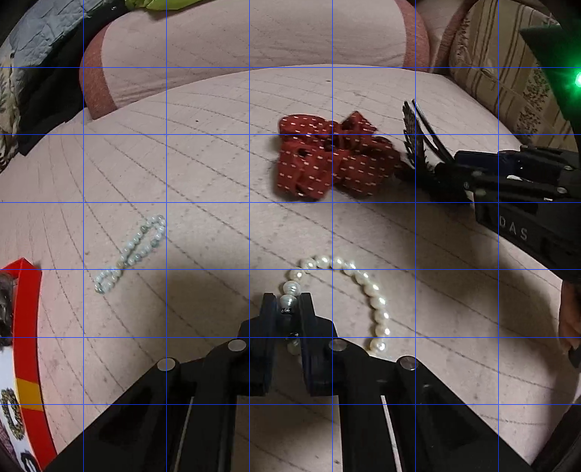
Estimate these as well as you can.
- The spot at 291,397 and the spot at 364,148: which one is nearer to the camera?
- The spot at 291,397
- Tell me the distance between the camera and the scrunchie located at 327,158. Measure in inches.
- 5.8 in
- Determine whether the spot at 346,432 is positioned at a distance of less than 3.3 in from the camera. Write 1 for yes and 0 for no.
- 1
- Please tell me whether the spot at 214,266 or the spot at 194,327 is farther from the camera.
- The spot at 214,266
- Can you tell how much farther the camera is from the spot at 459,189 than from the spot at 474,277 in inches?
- 0.8 in
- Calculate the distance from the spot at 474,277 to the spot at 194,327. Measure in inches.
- 7.6 in
